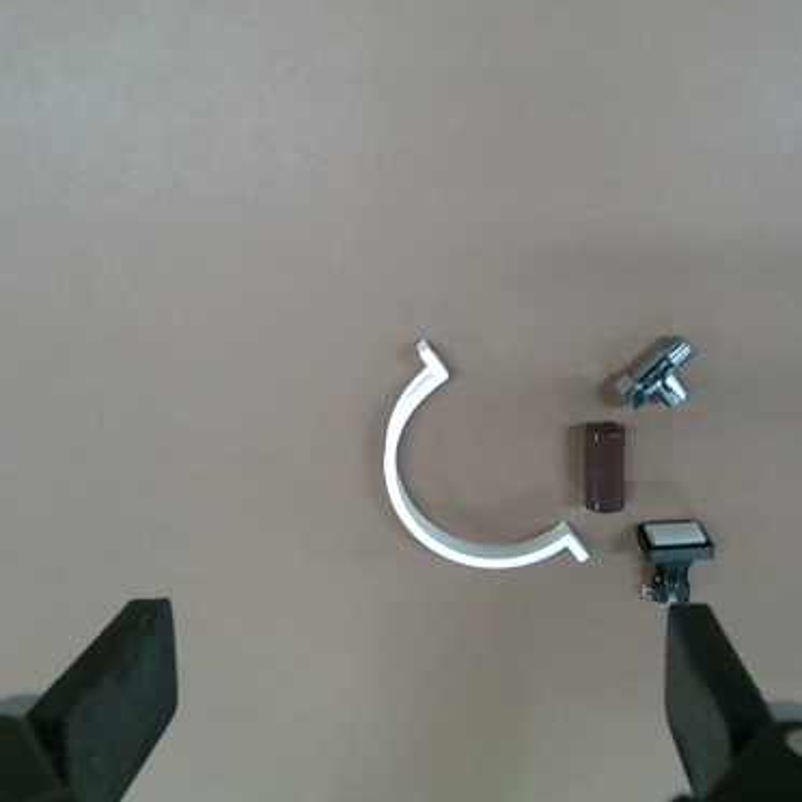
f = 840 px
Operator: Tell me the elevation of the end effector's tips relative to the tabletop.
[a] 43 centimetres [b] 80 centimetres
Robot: a
